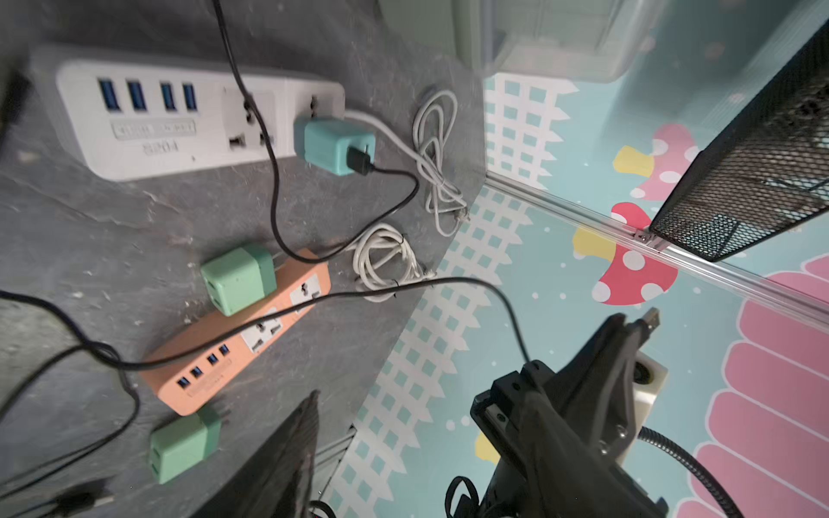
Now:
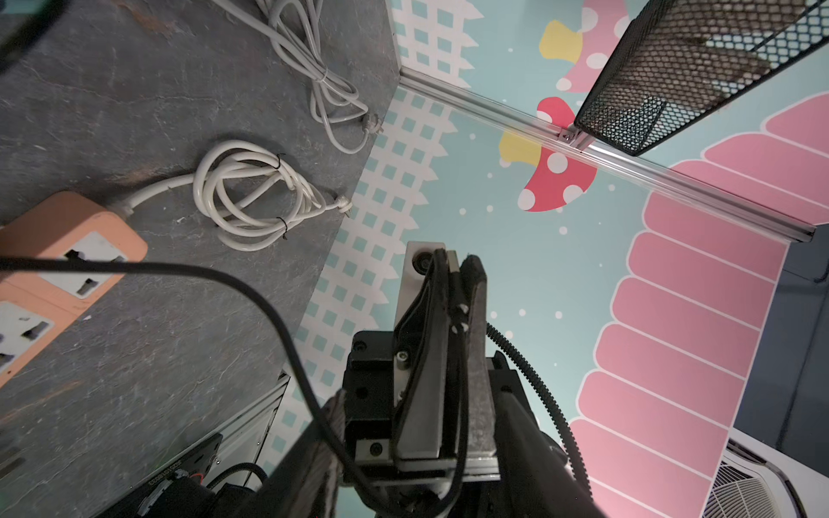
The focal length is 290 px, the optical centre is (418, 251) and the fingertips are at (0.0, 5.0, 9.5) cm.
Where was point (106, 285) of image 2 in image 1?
[307, 308]
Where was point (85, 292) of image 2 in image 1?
[299, 311]
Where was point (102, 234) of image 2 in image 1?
[317, 275]
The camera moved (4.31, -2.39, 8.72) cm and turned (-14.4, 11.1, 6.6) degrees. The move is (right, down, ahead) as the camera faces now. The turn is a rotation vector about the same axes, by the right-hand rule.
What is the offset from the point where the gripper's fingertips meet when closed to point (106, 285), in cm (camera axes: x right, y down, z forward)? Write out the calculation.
Match in image 1: (307, 308)
Lens distortion: small
Without the rotation = (307, 308) rotated by (14.4, -11.1, -6.6) degrees = (244, 253)
Shift in x = 244 - 106 = 138 px
Pixels from centre = 244 - 418 = -174 px
Depth = (focal length * move right - pixels from centre * move ahead) / shift = (290 * 4.31 - (-174) * 8.72) / 138 = (1249.9 - (-1517.28)) / 138 = 2767.18 / 138 = 20.1 cm
Right of the camera: about -21.7 cm
Down from the camera: about 2.2 cm
Offset = (right, down, depth) - fingertips = (-21.7, 2.2, 20.1) - (0.0, 5.0, 9.5) = (-21.7, -2.8, 10.6) cm
Between the fingers? no
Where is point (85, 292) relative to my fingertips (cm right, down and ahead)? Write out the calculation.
Match in image 1: (299, 311)
Lens distortion: small
Without the rotation = (299, 311) rotated by (14.4, -11.1, -6.6) degrees = (236, 257)
Shift in x = 236 - 85 = 151 px
Pixels from centre = 236 - 418 = -182 px
Depth = (focal length * move right - pixels from centre * move ahead) / shift = (290 * 4.31 - (-182) * 8.72) / 151 = (1249.9 - (-1587.04)) / 151 = 2836.94 / 151 = 18.8 cm
Right of the camera: about -21.7 cm
Down from the camera: about 2.5 cm
Offset = (right, down, depth) - fingertips = (-21.7, 2.5, 18.8) - (0.0, 5.0, 9.5) = (-21.7, -2.5, 9.3) cm
Between the fingers? no
